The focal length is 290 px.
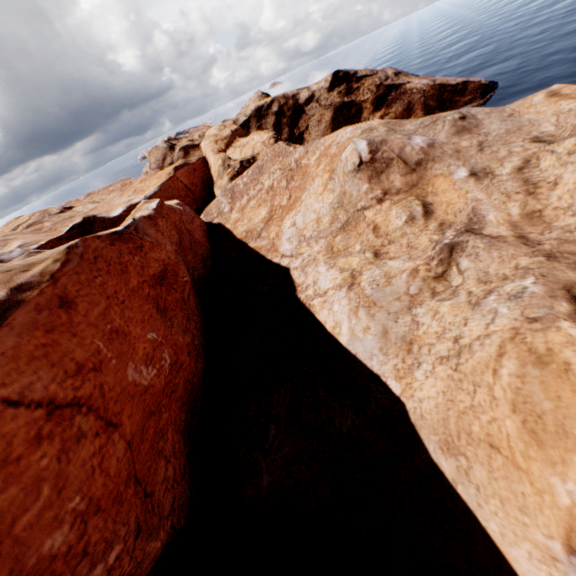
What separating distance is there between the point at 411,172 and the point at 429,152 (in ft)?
4.11

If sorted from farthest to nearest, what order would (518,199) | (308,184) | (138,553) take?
(308,184), (518,199), (138,553)

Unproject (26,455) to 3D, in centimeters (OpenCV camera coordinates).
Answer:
(-432, 278, 476)

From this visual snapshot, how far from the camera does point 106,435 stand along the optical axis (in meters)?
6.37

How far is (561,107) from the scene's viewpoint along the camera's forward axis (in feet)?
43.8

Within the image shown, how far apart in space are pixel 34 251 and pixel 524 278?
27995 millimetres

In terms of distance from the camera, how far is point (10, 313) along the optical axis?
5.66m

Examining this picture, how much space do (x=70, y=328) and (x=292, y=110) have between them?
46.0 meters

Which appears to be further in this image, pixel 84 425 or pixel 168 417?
pixel 168 417

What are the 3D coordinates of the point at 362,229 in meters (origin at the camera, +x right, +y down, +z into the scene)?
(3.90, -3.10, 15.13)

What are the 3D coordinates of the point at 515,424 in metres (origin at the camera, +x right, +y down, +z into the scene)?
(5.60, 3.36, 7.09)

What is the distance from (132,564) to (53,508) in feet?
9.07

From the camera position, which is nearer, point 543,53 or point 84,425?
point 84,425

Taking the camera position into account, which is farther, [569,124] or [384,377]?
[569,124]

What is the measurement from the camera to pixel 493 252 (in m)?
10.2

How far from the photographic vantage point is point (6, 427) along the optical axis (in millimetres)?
4668

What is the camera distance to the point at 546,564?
6.13 metres

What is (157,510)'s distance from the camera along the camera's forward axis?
25.3 feet

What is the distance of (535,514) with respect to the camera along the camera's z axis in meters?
6.43

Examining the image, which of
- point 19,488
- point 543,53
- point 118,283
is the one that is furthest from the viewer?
point 543,53

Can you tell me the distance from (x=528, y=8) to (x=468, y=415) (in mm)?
117704

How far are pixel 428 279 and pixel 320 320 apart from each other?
4656 mm

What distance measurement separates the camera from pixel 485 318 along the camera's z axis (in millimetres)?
8680
